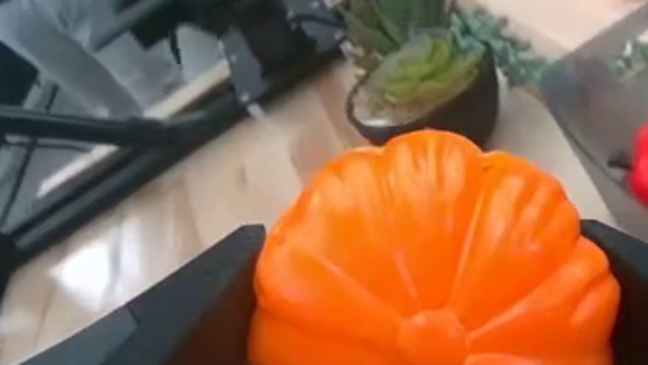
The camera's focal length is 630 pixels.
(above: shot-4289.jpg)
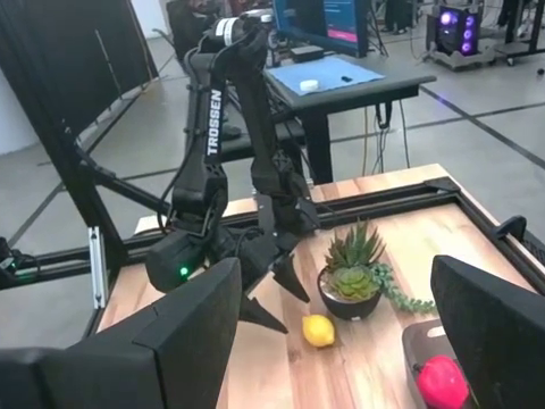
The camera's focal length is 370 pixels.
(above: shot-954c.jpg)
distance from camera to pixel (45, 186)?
3253 millimeters.
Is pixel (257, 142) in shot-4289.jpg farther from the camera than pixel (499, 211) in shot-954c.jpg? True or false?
False.
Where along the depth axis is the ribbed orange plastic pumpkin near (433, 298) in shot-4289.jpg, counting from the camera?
85 millimeters.
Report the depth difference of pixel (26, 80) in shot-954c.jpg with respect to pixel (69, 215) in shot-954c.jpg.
-2169 millimeters.
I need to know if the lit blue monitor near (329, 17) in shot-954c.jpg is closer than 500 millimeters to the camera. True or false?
False.
